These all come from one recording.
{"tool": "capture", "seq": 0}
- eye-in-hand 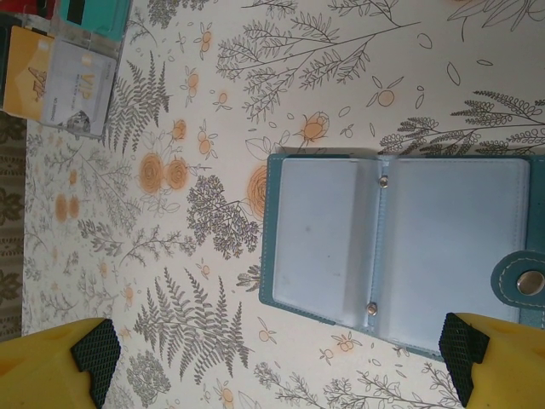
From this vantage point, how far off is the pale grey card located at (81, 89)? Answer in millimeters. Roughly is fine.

354

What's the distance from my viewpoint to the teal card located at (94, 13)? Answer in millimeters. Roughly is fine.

333

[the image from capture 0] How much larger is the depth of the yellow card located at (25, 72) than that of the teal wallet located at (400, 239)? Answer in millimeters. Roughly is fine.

159

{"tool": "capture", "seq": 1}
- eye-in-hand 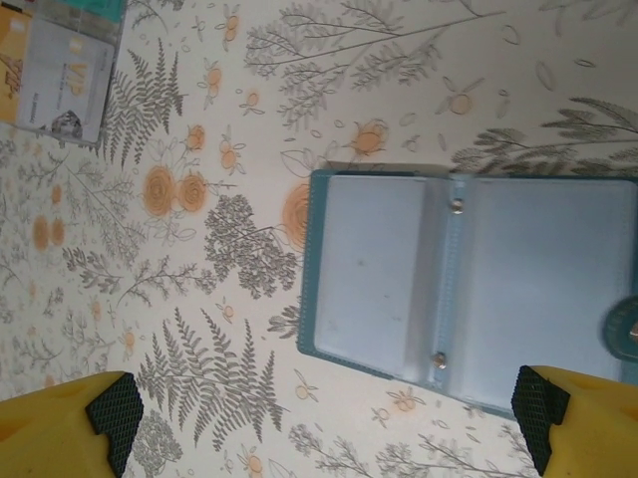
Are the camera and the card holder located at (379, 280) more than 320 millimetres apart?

nope

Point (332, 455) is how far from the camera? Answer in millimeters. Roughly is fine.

218

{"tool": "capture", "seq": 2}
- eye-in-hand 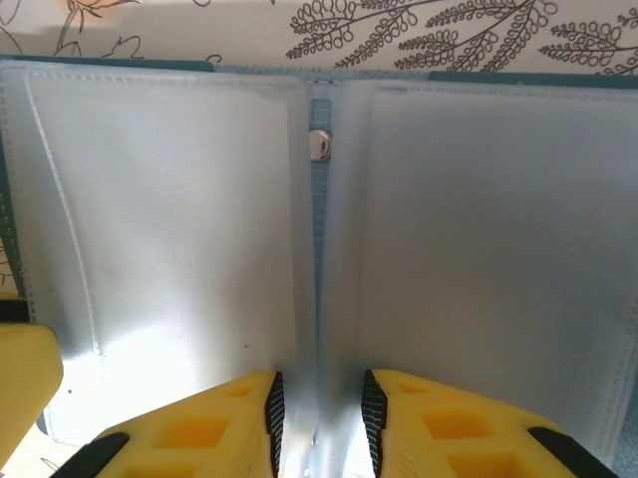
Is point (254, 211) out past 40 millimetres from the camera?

yep

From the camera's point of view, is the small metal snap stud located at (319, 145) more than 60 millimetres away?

yep

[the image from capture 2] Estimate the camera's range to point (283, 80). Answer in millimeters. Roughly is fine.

78

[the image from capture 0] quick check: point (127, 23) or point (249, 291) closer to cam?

point (249, 291)

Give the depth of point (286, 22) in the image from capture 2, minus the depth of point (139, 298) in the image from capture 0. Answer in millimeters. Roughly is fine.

-257

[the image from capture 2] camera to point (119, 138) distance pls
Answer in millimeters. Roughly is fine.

81

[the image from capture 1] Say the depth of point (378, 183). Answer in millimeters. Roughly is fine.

193

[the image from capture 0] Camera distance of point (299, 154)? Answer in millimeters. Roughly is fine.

220

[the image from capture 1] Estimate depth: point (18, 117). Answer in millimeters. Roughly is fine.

321

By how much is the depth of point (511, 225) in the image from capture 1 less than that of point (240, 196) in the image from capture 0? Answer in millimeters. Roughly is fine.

92

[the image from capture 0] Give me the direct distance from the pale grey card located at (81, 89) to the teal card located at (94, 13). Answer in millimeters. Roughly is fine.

78

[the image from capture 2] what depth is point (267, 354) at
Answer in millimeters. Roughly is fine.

90

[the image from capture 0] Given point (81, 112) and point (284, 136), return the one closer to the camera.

point (284, 136)

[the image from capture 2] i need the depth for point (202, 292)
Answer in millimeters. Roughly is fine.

88

